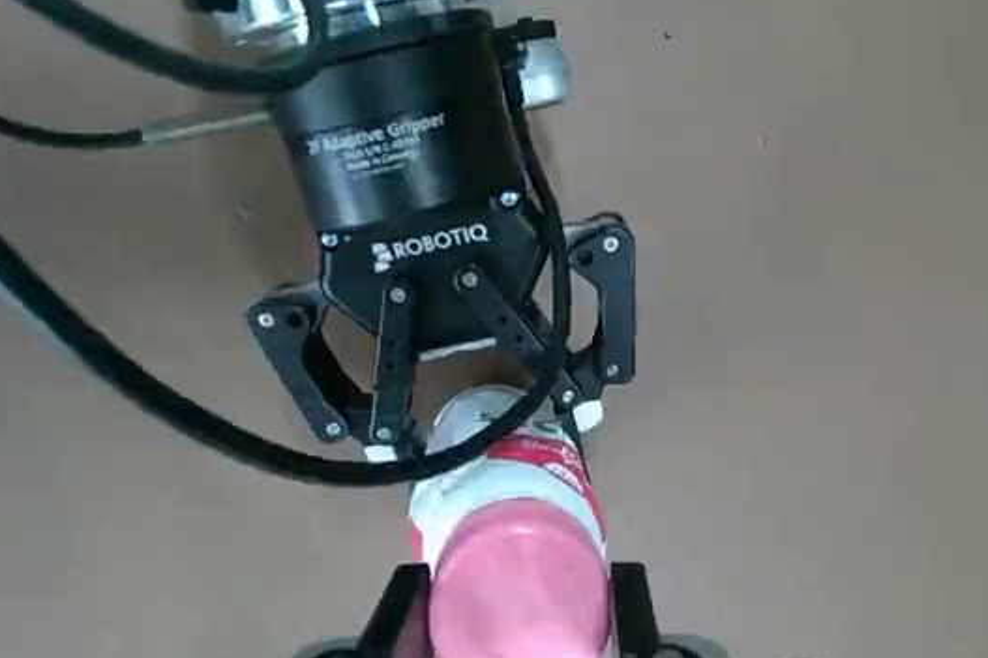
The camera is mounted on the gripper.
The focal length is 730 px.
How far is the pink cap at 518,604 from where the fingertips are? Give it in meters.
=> 0.005 meters.
